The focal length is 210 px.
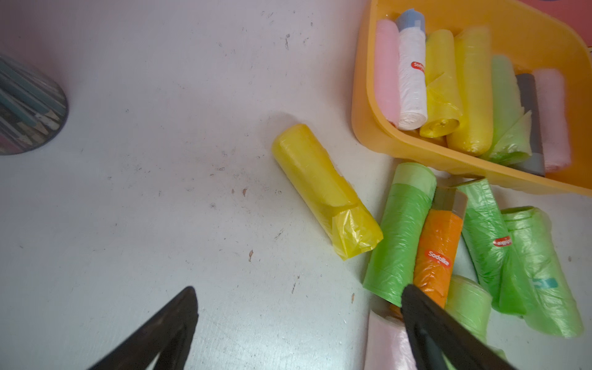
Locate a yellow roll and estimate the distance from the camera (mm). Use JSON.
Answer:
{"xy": [326, 192], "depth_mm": 201}

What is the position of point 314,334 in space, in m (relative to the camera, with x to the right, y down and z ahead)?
(0.019, 0.149, 0.215)

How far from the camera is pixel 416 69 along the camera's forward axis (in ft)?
0.85

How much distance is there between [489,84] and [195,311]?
389mm

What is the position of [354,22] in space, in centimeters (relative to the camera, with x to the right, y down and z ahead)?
(8.7, -22.6, 31.3)

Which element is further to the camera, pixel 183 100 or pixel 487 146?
pixel 487 146

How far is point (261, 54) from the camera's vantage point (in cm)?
26.8

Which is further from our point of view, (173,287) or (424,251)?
(424,251)

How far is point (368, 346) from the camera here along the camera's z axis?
0.21m

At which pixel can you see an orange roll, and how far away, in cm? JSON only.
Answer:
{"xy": [439, 253], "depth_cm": 21.9}

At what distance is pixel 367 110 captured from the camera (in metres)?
0.21

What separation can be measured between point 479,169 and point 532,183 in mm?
78

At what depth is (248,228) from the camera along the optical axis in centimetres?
22.2

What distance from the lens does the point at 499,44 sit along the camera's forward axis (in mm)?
328

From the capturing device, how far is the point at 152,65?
9.27 inches

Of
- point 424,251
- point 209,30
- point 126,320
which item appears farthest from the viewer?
point 209,30

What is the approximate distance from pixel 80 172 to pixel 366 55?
11.98 inches

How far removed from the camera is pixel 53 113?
0.20 meters

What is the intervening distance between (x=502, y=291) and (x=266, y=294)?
0.27 meters
